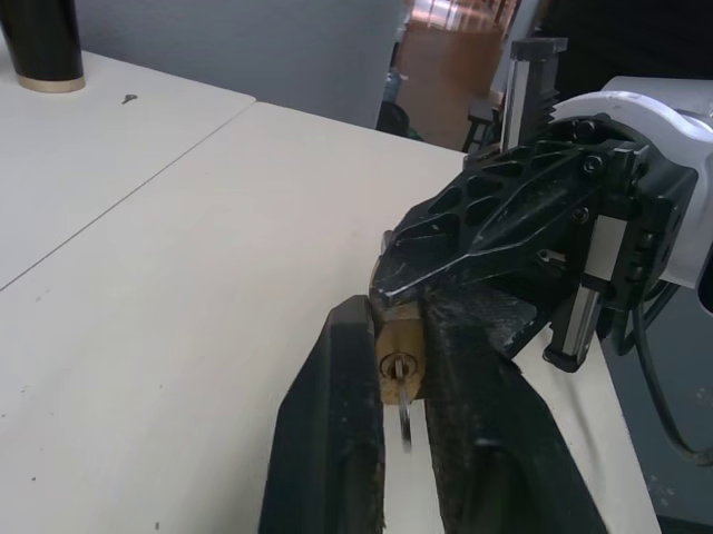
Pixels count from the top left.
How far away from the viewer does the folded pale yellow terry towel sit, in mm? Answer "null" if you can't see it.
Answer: null
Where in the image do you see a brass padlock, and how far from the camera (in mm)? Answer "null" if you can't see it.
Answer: (398,354), 87 mm
